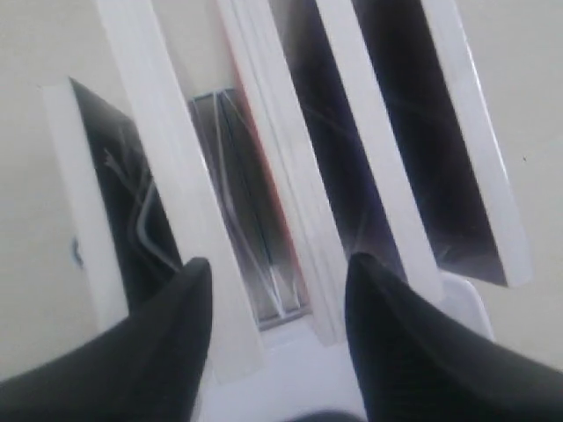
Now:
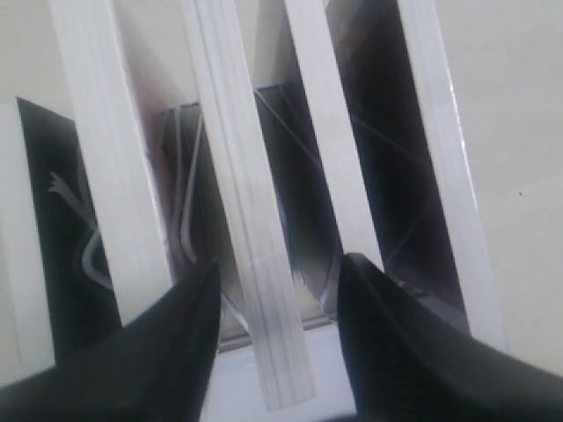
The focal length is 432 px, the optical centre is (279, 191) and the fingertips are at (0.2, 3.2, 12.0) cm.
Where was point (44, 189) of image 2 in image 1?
[101, 164]
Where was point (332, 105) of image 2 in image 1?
[365, 85]
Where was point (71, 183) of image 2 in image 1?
[117, 157]
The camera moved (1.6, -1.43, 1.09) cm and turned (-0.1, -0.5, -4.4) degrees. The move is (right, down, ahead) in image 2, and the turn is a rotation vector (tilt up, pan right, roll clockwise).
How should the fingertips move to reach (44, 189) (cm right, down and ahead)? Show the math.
Same point in image 1: (101, 164)
Lens distortion: small
With the camera's turn undone = (101, 164) rotated by (0.1, 0.5, 4.4) degrees = (108, 150)
Disparity in x = 108 - 44 = 64 px
Pixels from centre = 108 - 279 = -171 px
Depth = (focal length * move right - pixels from centre * move ahead) / disparity = (432 * 1.6 - (-171) * 1.09) / 64 = (691.2 - (-186.39)) / 64 = 877.59 / 64 = 13.7 cm
Right of the camera = (x - centre x) * depth / focal length = (44 - 279) * 13.7 / 432 = -7.5 cm
Down from the camera = (y - centre y) * depth / focal length = (189 - 191) * 13.7 / 432 = -0.1 cm
From the fingertips = (right, down, depth) - fingertips = (-7.5, -0.1, 13.7) - (0.2, 3.2, 12.0) = (-7.7, -3.3, 1.7) cm
Between the fingers? no
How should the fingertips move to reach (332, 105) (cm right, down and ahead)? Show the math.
Same point in image 1: (365, 85)
Lens distortion: small
With the camera's turn undone = (365, 85) rotated by (0.1, 0.5, 4.4) degrees = (377, 91)
Disparity in x = 377 - 332 = 45 px
Pixels from centre = 377 - 279 = 98 px
Depth = (focal length * move right - pixels from centre * move ahead) / disparity = (432 * 1.6 - 98 * 1.09) / 45 = (691.2 - 106.82) / 45 = 584.38 / 45 = 13.0 cm
Right of the camera = (x - centre x) * depth / focal length = (332 - 279) * 13.0 / 432 = 1.6 cm
Down from the camera = (y - centre y) * depth / focal length = (105 - 191) * 13.0 / 432 = -2.6 cm
From the fingertips = (right, down, depth) - fingertips = (1.6, -2.6, 13.0) - (0.2, 3.2, 12.0) = (1.4, -5.8, 1.0) cm
Between the fingers? no
